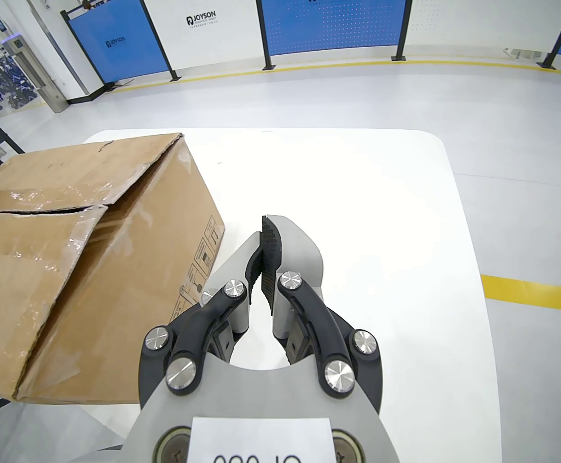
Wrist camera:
<question>Nearer to camera: the point at (131, 51), or the point at (417, 206)?</question>
<answer>Should be the point at (417, 206).</answer>
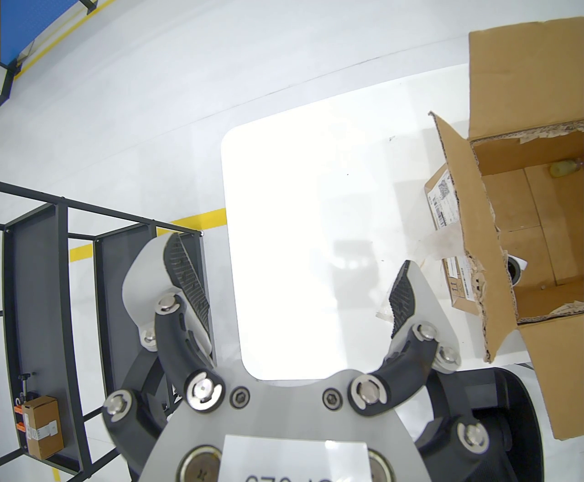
<question>Nearer to camera: the point at (397, 21), or the point at (457, 96)?</question>
<answer>Should be the point at (457, 96).</answer>
